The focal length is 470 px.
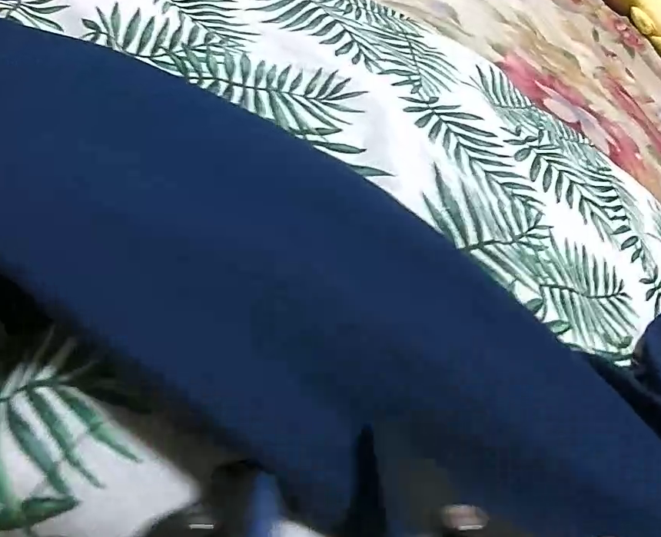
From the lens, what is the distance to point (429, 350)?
0.121m

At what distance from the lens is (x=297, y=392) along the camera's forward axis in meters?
0.104

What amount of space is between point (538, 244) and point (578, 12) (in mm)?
1093

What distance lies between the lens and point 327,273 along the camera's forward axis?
0.397ft

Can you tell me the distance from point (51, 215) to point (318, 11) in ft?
0.910

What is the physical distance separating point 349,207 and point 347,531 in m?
0.090

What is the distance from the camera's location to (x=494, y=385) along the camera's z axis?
12.4 cm

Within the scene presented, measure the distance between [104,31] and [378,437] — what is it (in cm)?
22.9

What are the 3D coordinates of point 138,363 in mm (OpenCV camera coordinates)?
(-39, 19, 90)

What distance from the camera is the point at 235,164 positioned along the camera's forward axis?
5.15 inches

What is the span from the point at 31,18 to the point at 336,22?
0.201 m

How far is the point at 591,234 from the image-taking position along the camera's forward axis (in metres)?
0.267

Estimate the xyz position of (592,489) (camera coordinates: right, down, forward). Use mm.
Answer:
(83, 68, 120)

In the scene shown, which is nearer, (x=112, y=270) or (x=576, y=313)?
(x=112, y=270)

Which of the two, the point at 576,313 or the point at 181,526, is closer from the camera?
the point at 181,526

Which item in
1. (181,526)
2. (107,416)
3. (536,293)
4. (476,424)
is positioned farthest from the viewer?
(536,293)

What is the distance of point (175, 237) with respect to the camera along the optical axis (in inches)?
4.21

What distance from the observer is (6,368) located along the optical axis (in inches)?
3.29

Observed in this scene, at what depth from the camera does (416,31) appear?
362mm

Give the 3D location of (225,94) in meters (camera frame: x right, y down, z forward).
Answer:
(-0.049, -0.083, 0.208)

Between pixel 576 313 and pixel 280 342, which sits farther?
pixel 576 313

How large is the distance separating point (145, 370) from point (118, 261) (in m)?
0.025

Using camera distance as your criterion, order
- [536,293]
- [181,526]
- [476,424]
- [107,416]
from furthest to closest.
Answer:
[536,293] → [476,424] → [107,416] → [181,526]
